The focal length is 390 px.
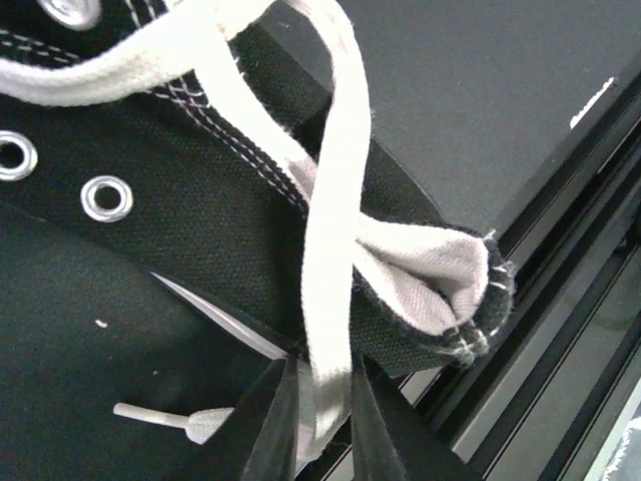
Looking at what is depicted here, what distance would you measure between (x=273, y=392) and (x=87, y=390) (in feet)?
0.184

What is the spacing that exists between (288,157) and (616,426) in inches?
7.04

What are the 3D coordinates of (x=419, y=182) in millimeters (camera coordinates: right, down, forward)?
(35, -22, 141)

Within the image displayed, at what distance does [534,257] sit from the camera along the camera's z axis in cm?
16.2

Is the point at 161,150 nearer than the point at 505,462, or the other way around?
the point at 161,150

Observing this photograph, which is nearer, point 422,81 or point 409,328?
point 409,328

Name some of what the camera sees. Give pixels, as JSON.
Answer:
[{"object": "flat white lace", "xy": [331, 251]}]

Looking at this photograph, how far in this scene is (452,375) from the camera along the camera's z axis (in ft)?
0.478

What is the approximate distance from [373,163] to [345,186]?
0.019 m

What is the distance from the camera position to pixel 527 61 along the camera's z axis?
0.550 feet

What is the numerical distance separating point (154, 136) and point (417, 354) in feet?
0.252

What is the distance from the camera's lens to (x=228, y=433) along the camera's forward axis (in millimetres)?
58

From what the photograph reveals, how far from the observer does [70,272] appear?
9.8 cm

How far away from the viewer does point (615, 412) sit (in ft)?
0.540

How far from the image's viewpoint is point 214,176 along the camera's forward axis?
0.086 meters

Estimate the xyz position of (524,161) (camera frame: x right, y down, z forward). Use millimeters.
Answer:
(84, -34, 162)

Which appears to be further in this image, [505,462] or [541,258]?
[541,258]

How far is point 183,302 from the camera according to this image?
106 mm
